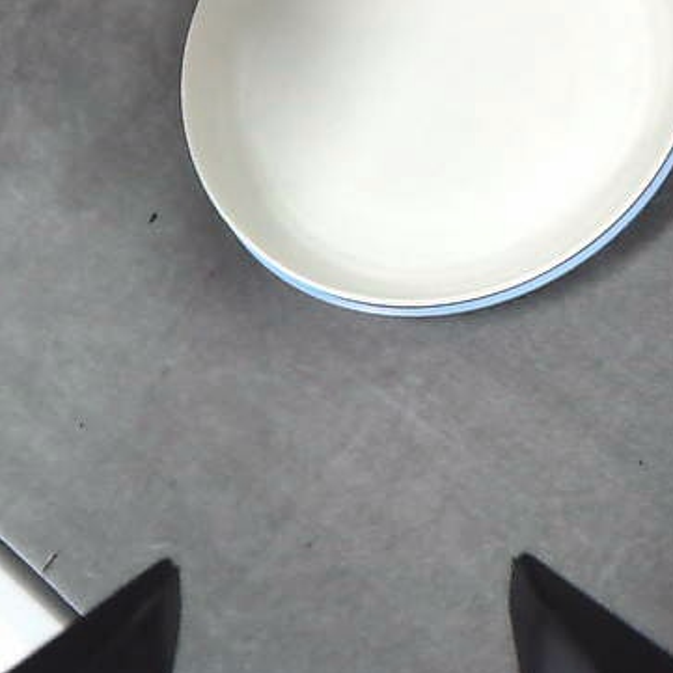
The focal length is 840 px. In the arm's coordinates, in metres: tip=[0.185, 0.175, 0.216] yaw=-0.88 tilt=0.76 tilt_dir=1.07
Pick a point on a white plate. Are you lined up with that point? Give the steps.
White plate: pixel (427, 120)
Spot straight below the gripper: (519, 632)
Offset right in the picture ≈ -0.025 m
Offset up in the picture ≈ 0.205 m
Picture right, in the arm's axes = (cos(yaw), sin(yaw)) = (cos(-0.88), sin(-0.88)) = (0.637, -0.771)
Picture up, in the arm's axes = (-sin(yaw), cos(yaw)) = (0.771, 0.637)
Move = offset right × picture right + offset up × picture up = -0.025 × (0.637, -0.771) + 0.205 × (0.771, 0.637) = (0.142, 0.150) m
Target = tip + move = (0.185, 0.175) + (0.142, 0.150) = (0.327, 0.325) m
Distance to move = √(0.142² + 0.150²) = 0.207 m
Lined up (within 0.02 m)? 0.207 ≥ 0.02, so no
